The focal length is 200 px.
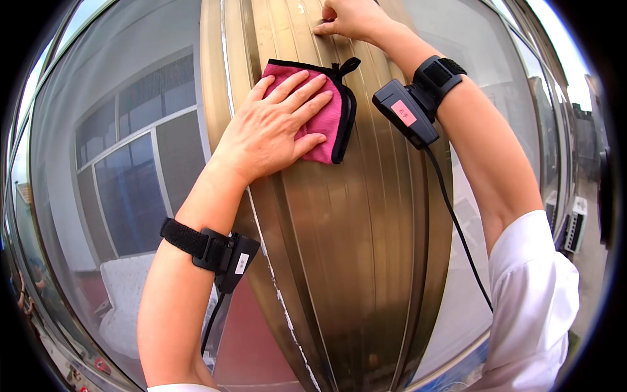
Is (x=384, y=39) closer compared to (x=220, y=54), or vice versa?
(x=384, y=39)

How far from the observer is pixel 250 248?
21.0 centimetres

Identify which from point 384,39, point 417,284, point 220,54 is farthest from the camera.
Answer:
point 417,284

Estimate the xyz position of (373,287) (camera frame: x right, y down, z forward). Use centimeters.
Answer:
(21.7, 29.6, 59.3)

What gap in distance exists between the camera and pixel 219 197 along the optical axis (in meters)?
0.17

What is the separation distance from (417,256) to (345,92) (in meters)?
0.30

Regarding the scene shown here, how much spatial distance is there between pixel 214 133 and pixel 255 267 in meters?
0.18

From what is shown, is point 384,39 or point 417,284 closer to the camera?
point 384,39

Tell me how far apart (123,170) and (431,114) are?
7.569ft

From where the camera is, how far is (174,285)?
4.81 inches

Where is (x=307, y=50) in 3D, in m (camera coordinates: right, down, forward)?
(0.001, -0.215, 0.235)

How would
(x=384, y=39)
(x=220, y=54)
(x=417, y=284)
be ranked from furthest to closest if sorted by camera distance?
(x=417, y=284)
(x=220, y=54)
(x=384, y=39)

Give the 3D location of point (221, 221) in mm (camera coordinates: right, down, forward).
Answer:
(-78, 21, 168)

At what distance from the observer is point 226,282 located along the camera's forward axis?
0.622 ft

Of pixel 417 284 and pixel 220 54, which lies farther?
pixel 417 284

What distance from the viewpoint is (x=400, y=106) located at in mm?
155

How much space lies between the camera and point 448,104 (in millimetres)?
126

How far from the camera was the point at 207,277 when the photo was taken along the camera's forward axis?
0.15 meters

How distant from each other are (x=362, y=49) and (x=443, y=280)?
45.7cm

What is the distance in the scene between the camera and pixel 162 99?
90.08 inches

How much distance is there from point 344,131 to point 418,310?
1.249 feet

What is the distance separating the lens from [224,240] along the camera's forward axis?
17.0 cm

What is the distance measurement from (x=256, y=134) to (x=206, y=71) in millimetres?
131
